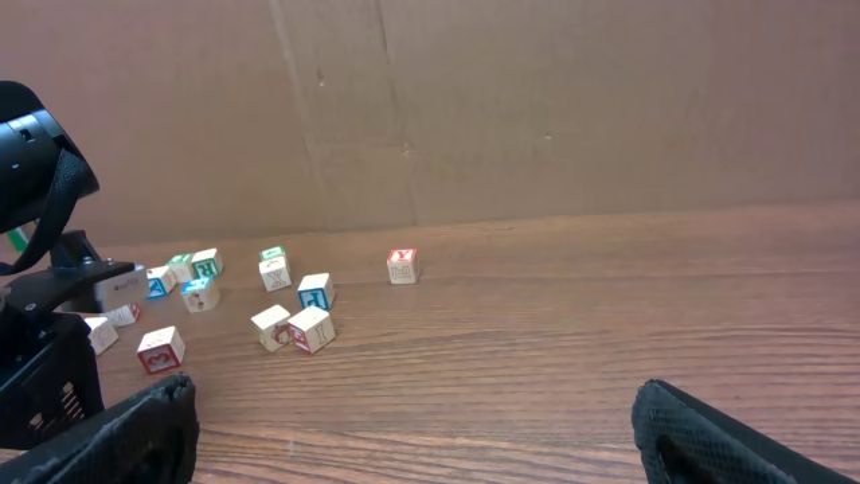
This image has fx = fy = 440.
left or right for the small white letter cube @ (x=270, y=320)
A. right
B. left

B

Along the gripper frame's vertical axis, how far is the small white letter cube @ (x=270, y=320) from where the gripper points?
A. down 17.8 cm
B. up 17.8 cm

A

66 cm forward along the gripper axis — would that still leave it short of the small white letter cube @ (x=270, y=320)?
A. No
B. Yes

A

